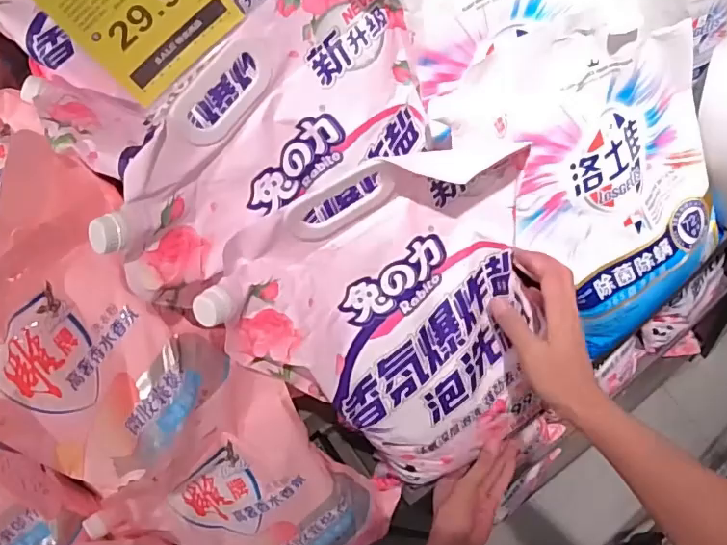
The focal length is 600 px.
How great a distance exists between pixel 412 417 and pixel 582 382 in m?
0.177

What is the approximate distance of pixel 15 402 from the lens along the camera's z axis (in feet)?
1.478

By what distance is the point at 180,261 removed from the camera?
0.483 m

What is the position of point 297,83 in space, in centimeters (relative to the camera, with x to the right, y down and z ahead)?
(-5.7, -16.6, 49.9)

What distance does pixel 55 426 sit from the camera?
47.7 cm

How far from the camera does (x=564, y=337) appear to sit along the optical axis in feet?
1.665

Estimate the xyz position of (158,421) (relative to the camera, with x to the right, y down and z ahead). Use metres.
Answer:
(-0.194, 0.137, 0.524)

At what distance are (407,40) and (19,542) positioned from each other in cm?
65.4

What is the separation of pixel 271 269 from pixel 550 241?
0.318 m

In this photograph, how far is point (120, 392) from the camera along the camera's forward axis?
50.0cm

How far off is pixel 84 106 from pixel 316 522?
1.655 feet

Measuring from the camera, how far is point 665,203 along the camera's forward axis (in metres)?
0.621

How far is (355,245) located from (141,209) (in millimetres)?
188

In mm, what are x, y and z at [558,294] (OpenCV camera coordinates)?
(178, 18, 523)

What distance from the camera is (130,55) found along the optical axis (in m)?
0.515

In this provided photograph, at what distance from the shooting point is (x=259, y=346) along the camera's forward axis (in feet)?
1.778

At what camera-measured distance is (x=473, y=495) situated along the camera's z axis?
0.601 m
